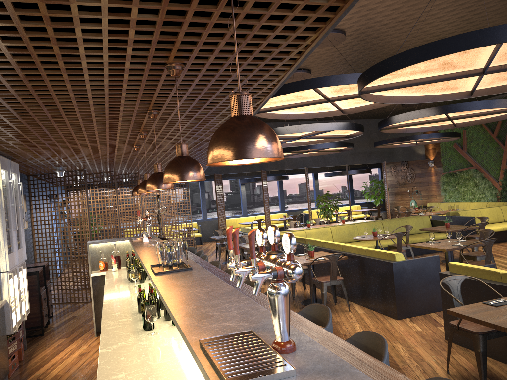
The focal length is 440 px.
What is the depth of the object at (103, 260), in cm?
669.6
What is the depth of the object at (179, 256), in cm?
331.7
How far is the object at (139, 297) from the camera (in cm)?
395.2
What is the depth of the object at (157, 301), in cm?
372.5
